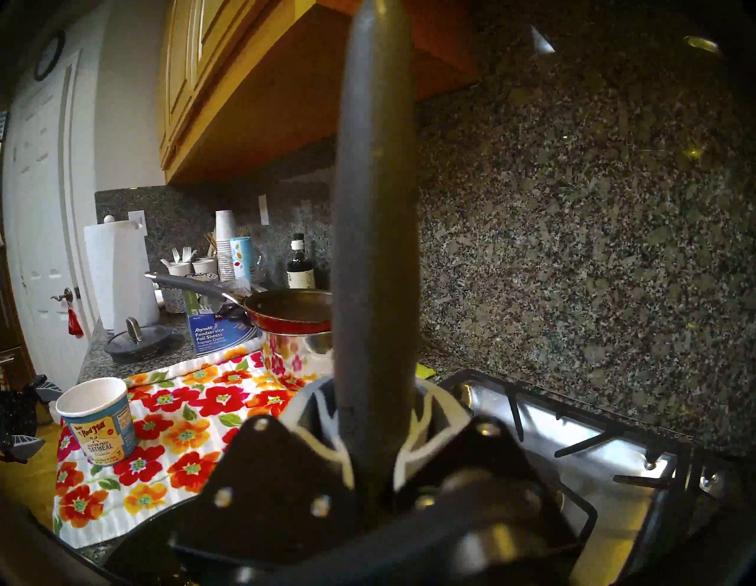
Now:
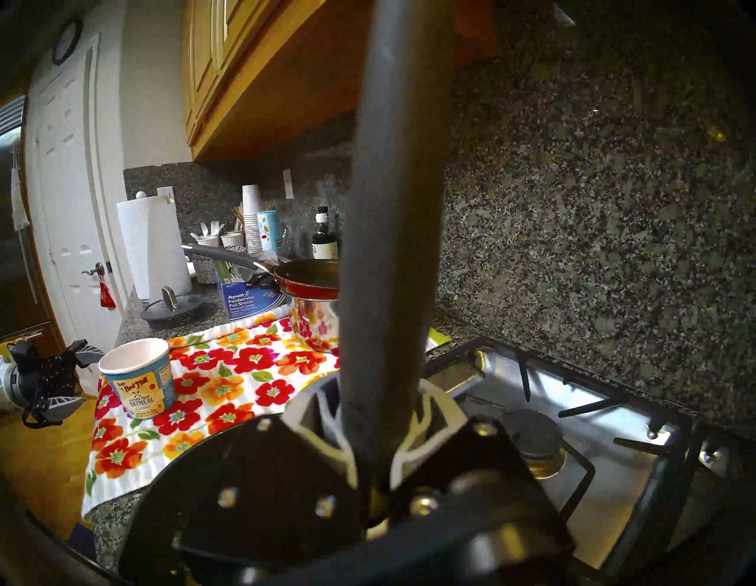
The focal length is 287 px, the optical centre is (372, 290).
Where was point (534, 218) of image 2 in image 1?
[517, 245]
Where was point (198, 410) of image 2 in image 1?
[159, 459]
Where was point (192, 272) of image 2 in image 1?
[160, 300]
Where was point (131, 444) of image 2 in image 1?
[93, 493]
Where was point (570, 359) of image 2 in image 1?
[559, 390]
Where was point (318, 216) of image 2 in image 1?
[294, 243]
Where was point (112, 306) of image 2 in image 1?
[80, 334]
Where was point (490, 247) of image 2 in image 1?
[472, 275]
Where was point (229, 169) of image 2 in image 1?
[202, 193]
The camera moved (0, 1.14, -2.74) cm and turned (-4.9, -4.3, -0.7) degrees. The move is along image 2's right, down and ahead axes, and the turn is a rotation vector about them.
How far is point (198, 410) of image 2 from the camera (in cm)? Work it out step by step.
In image 1: (159, 459)
Lens distortion: too large to triangulate
Depth by eye ~ 35.8 cm
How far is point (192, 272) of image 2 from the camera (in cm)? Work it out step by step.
In image 1: (160, 300)
Lens distortion: too large to triangulate
Depth by eye ~ 100.3 cm
